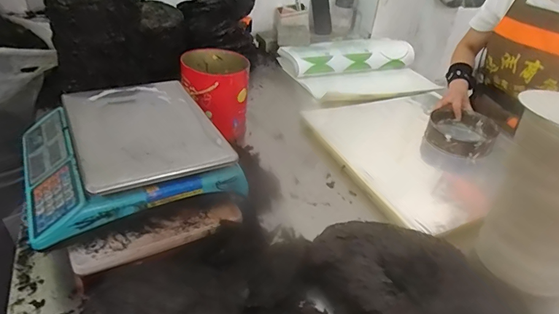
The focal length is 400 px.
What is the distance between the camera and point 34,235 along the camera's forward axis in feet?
1.94

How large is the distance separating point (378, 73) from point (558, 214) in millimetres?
893

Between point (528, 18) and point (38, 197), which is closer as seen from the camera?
point (38, 197)

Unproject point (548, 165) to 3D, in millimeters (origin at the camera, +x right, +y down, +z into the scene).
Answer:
(445, 14, 650)

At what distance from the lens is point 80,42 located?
3.371ft

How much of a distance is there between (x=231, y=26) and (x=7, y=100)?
0.68m

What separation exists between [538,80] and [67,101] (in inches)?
43.88

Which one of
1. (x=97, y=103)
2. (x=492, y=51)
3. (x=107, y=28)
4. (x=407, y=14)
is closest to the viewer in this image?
(x=97, y=103)

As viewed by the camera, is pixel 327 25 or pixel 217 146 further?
pixel 327 25

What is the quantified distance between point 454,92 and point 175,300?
3.043 feet

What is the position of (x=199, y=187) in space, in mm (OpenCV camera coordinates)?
(-132, 50, 667)

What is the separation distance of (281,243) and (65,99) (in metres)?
0.51

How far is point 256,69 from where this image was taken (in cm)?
138.3

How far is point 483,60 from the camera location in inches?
47.09

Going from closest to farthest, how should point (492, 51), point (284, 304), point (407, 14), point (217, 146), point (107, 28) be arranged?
point (284, 304), point (217, 146), point (107, 28), point (492, 51), point (407, 14)

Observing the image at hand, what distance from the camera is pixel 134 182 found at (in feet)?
2.01

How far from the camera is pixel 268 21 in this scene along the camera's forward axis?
5.461ft

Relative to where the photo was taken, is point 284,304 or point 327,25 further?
point 327,25

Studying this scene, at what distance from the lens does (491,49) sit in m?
1.14

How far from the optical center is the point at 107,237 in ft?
2.11

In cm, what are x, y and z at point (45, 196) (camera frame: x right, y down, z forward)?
(-36.2, 6.1, 63.8)

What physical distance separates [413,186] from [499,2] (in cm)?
64.9

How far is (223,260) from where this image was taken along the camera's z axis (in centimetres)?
66.2
